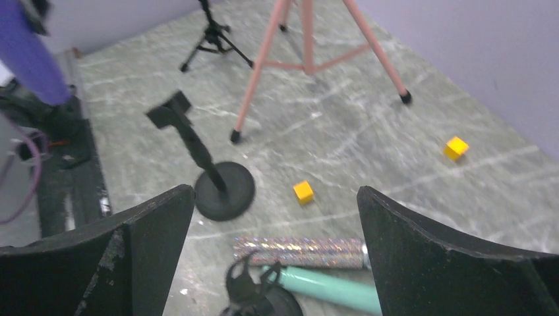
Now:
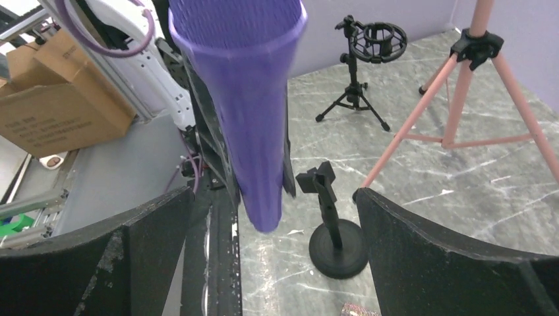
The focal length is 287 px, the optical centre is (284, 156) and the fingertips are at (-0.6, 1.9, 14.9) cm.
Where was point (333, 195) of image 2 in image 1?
[192, 127]
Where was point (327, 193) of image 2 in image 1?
[181, 122]
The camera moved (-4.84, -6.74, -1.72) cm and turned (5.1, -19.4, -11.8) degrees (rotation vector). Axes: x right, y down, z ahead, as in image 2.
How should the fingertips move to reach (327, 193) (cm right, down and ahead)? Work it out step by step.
Match in image 1: (181, 122)
Lens distortion: small
With the camera's turn undone = (181, 122) rotated by (-5.1, 19.4, 11.8) degrees = (288, 140)
Disparity in y = 140 − 193 = -53 px
Pixels from centre = 140 − 156 = -16 px
Depth = (focal length × move down − pixels from centre × move ahead) / disparity = (287 × (-6.74) − (-16) × (-1.72)) / (-53) = (-1934.38 − 27.52) / (-53) = -1961.9 / (-53) = 37.0 cm
Right of the camera = (x − centre x) × depth / focal length = (327 − 284) × 37.0 / 287 = 5.5 cm
Down from the camera = (y − centre y) × depth / focal length = (193 − 156) × 37.0 / 287 = 4.8 cm
From the fingertips = (right, down, depth) − fingertips = (5.5, 4.8, 37.0) − (-0.6, 1.9, 14.9) = (6.1, 2.9, 22.1) cm
Would closing now pinch that exact spot? no
